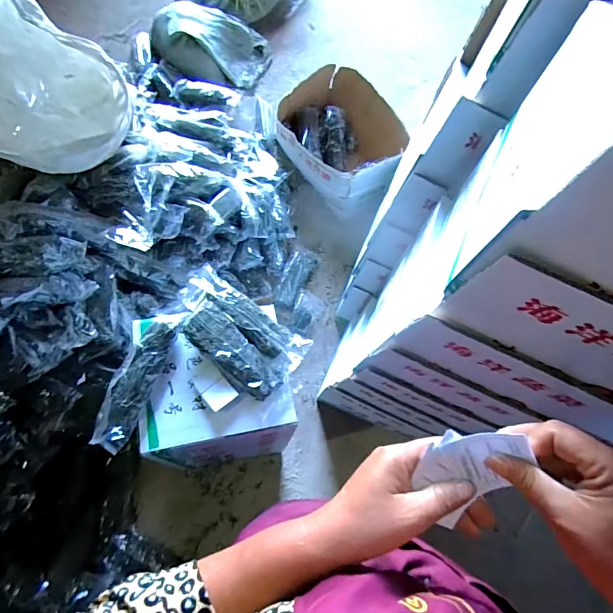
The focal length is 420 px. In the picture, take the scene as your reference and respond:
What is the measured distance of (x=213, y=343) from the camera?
2.615 feet

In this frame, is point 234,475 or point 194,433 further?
point 234,475

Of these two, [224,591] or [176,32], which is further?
[176,32]

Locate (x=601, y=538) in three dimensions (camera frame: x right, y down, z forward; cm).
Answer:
(18.1, 14.2, 25.4)

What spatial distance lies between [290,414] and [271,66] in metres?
1.70

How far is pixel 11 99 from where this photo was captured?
0.77 meters

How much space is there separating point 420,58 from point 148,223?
1723 mm

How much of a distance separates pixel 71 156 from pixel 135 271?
13.81 inches

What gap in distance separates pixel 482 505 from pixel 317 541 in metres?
0.13

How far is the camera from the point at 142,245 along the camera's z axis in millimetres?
993

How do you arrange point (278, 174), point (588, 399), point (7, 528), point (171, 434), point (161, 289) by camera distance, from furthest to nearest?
point (278, 174)
point (161, 289)
point (7, 528)
point (171, 434)
point (588, 399)

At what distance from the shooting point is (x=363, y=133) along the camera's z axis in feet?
5.61

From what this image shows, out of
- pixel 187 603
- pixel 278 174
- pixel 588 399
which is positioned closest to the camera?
pixel 187 603

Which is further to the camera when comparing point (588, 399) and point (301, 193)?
point (301, 193)

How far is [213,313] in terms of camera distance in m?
0.82

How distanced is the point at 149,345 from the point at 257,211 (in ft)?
2.51

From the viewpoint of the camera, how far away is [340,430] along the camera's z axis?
1.33m

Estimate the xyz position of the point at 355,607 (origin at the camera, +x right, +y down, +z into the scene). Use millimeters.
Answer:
(28, 176, 243)

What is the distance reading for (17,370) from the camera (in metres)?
0.85

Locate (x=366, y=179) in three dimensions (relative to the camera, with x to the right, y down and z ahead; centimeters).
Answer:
(20.6, -43.6, 142.3)

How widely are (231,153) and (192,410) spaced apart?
1.02 meters

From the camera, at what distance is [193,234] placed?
1231mm

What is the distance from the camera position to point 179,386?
2.685 ft
